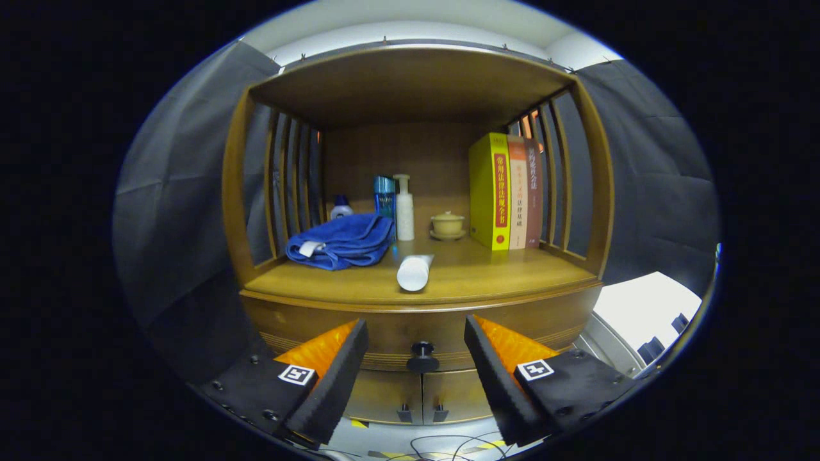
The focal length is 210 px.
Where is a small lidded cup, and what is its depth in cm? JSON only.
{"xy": [447, 225], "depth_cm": 47.5}
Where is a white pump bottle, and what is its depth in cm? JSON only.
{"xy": [403, 208], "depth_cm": 50.1}
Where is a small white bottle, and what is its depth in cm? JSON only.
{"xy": [341, 207], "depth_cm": 50.3}
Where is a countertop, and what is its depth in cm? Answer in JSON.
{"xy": [487, 275], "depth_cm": 27.9}
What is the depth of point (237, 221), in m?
0.227
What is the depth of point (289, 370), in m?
0.061
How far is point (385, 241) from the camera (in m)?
0.382
